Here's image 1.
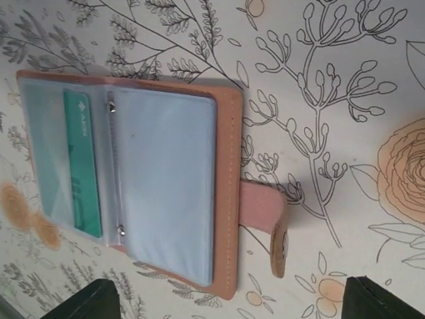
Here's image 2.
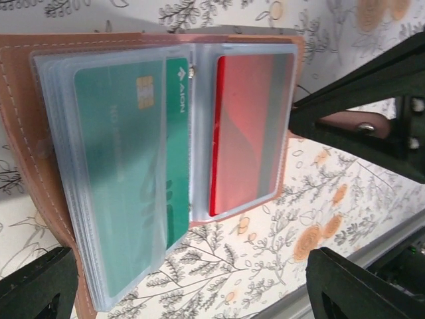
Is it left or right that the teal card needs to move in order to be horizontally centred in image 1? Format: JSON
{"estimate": "right"}

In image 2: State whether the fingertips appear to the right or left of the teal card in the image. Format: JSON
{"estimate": "right"}

